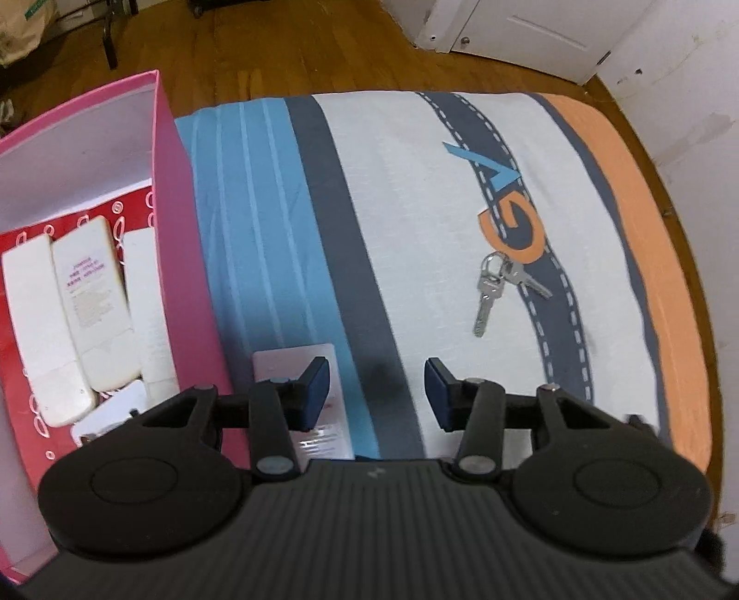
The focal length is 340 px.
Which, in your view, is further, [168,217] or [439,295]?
[439,295]

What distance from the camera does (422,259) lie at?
0.268 meters

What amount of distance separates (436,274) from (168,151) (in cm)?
20.9

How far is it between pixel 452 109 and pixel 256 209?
0.249 m

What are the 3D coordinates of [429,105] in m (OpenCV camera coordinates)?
(0.061, -0.199, 0.340)

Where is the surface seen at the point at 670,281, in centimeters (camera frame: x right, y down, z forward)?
(44.1, -0.8, 37.1)

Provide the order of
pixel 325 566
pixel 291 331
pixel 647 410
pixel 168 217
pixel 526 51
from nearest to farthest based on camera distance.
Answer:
pixel 325 566, pixel 168 217, pixel 291 331, pixel 647 410, pixel 526 51

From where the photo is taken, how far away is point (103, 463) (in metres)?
0.048

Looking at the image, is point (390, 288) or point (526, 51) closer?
point (390, 288)

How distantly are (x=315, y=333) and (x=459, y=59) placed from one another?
1281mm

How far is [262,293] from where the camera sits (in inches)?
9.11

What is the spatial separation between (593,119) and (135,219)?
62.5 cm

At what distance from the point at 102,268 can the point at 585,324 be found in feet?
1.358

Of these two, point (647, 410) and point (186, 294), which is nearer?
point (186, 294)

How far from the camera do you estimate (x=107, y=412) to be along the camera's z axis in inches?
6.42

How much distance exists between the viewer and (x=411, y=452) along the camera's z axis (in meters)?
0.224

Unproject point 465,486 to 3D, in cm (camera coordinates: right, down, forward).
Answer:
(1.7, 3.7, 5.4)

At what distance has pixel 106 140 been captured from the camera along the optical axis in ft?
0.555

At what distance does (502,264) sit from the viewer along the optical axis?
286 mm

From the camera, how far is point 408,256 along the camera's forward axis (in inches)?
10.49

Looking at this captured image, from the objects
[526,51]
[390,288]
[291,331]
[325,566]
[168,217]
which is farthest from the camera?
[526,51]

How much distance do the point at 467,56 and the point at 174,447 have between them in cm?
145.6

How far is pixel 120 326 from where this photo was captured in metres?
0.181
